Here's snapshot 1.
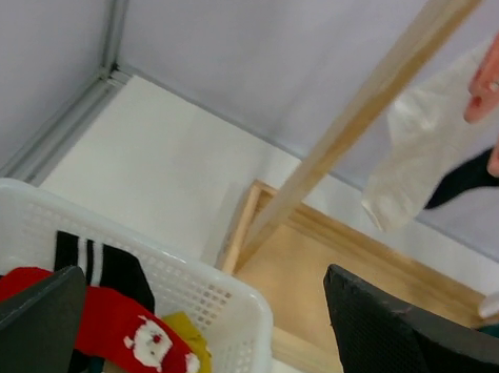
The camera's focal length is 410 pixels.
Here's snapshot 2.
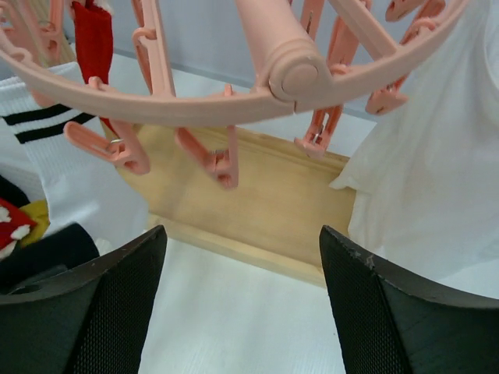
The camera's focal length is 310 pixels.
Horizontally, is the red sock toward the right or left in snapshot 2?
left
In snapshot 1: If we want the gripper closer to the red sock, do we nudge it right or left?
left
